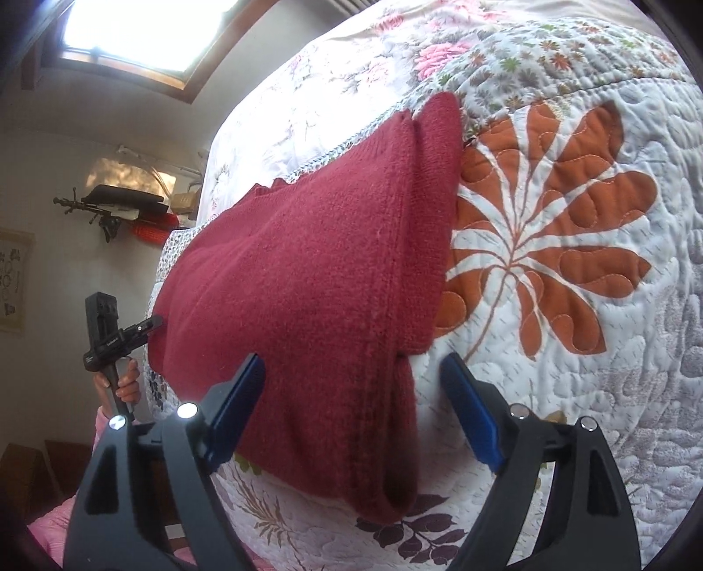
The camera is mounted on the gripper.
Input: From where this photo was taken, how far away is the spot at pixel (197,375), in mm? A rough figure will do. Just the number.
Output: 186
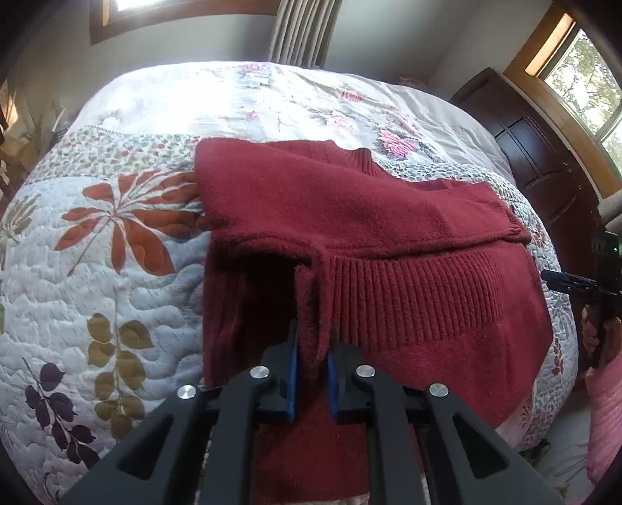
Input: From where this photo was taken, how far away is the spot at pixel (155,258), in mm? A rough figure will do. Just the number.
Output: 153
